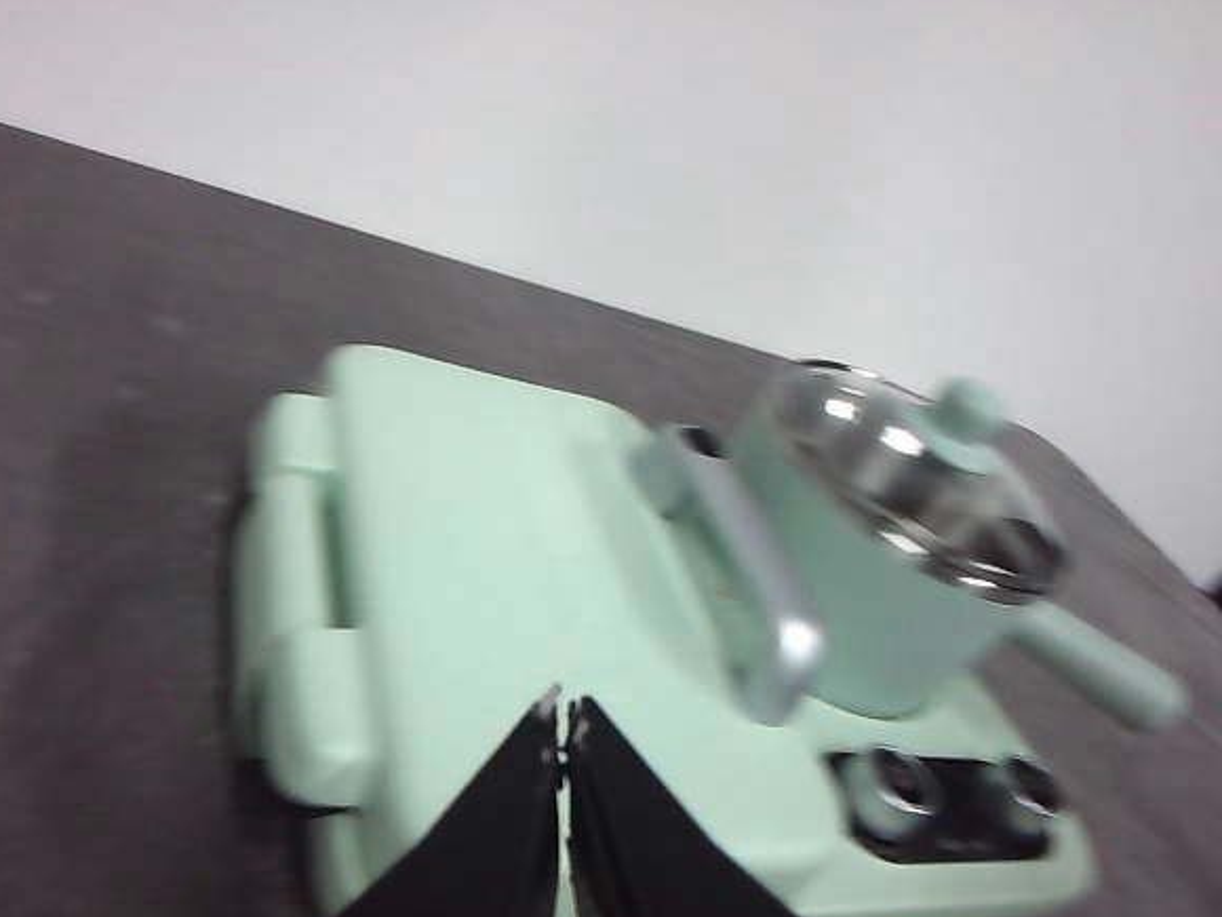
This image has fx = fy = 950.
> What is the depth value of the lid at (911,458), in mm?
423 mm
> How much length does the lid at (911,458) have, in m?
0.147 m
